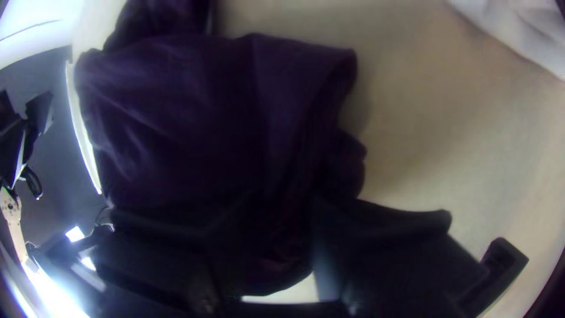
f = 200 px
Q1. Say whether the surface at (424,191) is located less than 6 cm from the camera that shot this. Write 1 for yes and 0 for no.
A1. 0

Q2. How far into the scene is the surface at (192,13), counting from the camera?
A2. It's roughly 11.2 cm from the lens.

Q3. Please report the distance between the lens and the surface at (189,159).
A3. About 11.9 cm from the camera.

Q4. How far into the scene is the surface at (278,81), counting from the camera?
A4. 9.3 cm from the camera.

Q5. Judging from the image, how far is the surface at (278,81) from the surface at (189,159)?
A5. About 7.5 cm, straight-line.

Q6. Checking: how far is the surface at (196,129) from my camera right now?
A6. 11.5 cm.

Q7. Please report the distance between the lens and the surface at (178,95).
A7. Roughly 11.3 cm from the viewpoint.

